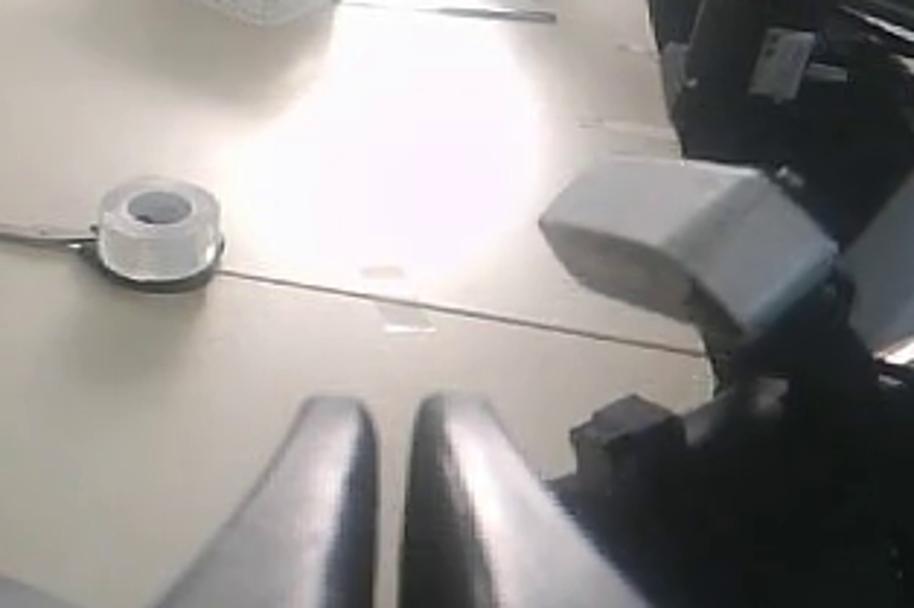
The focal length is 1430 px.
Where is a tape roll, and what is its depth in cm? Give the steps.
Position in the image: (158, 228)
Opposite edges: (97, 234), (222, 234)
Span in pixels = 222 - 97 = 125 px
True span ≈ 6.8 cm
Distance = focal length × true span / span in pixels = 1430 × 6.8 / 125 = 77.8 cm
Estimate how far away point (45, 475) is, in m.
0.646
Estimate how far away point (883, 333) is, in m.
1.122
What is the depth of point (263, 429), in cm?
69.1
